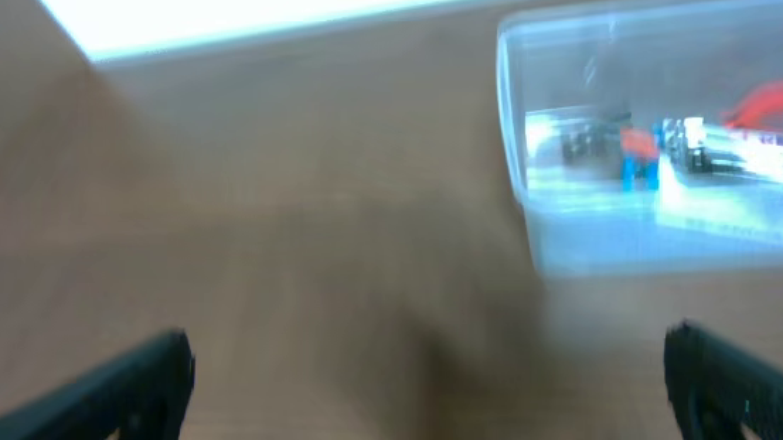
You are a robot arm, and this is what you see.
How far to go forward till I'm level with the container at (695, 106), in inches? -> around 13.1 inches
hmm, the container at (695, 106)... left of my hand or right? -> right
